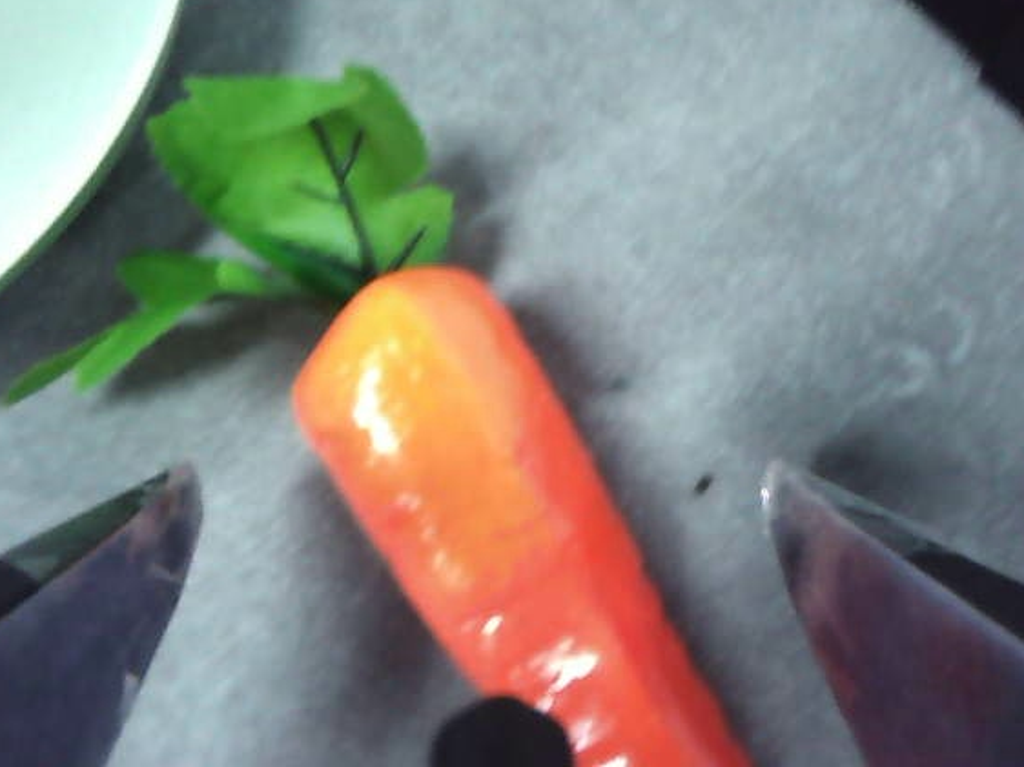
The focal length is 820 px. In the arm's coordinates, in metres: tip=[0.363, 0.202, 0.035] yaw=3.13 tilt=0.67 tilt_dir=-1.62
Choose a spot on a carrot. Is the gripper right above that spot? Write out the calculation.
Carrot: at (496, 514)
Where the gripper would land: (489, 485)
Error right in the picture ≈ 0.001 m
Error up in the picture ≈ -0.006 m
Picture right, in the arm's axes = (cos(yaw), sin(yaw)) = (cos(3.13), sin(3.13)) = (-1.000, 0.012)
Picture up, in the arm's axes = (-sin(yaw), cos(yaw)) = (-0.012, -1.000)
Move = error right * picture right + error up * picture up = 0.001 * (-1.000, 0.012) + (-0.006) * (-0.012, -1.000) = (-0.001, 0.006) m
Target = tip + move = (0.363, 0.202) + (-0.001, 0.006) = (0.362, 0.208) m
Length of the move = sqrt((-0.001)^2 + 0.006^2) = 0.006 m
Lined up (within 0.02 m)? 0.006 < 0.02, so yes
